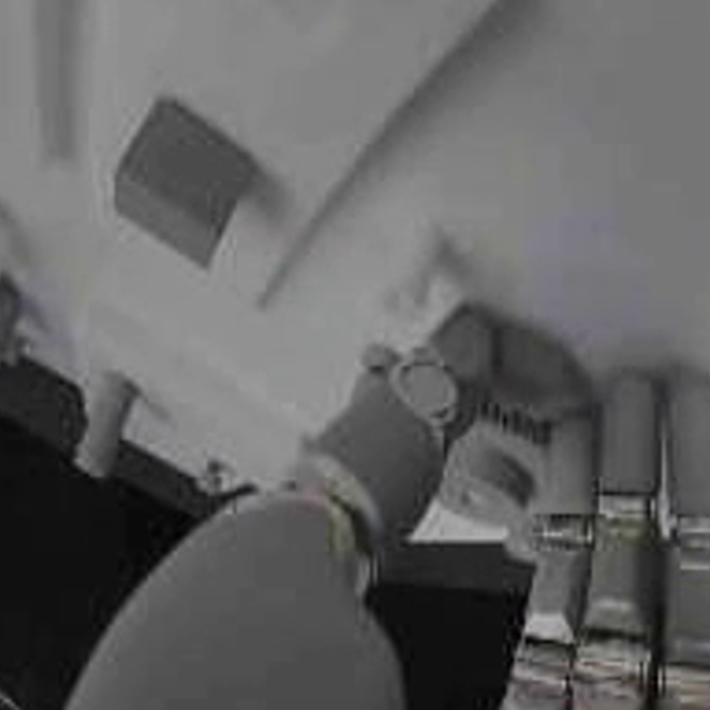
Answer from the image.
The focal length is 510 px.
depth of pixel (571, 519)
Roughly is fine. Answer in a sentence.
The distance from the camera to pixel (571, 519) is 11 cm.
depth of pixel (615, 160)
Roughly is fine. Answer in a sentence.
The distance from the camera to pixel (615, 160) is 8 cm.
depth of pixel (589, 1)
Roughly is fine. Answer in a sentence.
The distance from the camera to pixel (589, 1) is 6 cm.
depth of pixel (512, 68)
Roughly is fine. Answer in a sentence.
The distance from the camera to pixel (512, 68) is 7 cm.
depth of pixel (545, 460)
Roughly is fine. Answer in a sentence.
The distance from the camera to pixel (545, 460) is 14 cm.
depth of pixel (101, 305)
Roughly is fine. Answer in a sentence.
The distance from the camera to pixel (101, 305) is 19 cm.
